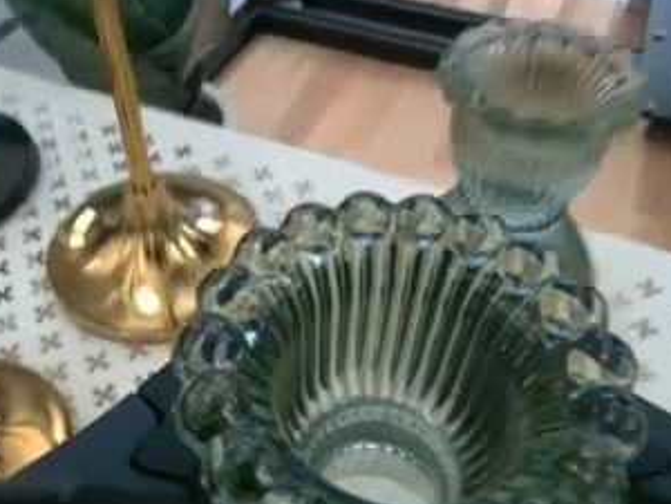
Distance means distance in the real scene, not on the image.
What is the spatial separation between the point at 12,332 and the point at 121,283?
0.118ft

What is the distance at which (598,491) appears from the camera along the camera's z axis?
0.063 m

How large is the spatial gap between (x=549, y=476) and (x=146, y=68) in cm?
30.6

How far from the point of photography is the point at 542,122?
5.29 inches

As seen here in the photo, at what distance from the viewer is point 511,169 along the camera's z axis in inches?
5.59

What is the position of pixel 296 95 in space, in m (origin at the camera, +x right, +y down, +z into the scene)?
(-0.031, -0.121, 0.554)

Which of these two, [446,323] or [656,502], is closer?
[656,502]

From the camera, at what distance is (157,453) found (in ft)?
0.205

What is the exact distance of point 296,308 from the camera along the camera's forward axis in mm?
77

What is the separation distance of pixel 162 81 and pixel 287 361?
0.298 meters

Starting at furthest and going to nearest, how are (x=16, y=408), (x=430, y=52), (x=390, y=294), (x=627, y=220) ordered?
1. (x=430, y=52)
2. (x=627, y=220)
3. (x=16, y=408)
4. (x=390, y=294)

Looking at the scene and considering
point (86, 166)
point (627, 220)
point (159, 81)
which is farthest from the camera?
point (627, 220)

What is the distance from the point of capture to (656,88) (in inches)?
20.86

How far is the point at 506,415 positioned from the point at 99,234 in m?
0.159

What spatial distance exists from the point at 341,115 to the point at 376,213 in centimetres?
47.0

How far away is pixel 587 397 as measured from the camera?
2.79 inches

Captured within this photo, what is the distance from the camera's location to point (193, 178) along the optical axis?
23.3 cm

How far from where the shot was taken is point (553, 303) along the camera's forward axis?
0.076 meters

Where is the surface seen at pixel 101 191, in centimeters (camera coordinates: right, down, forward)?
(-7.6, -2.0, 23.1)

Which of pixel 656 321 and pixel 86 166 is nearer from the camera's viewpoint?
pixel 656 321

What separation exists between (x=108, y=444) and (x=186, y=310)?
0.144 meters

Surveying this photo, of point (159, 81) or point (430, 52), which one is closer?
point (159, 81)

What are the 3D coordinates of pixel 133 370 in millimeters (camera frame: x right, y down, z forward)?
(-56, 32, 198)
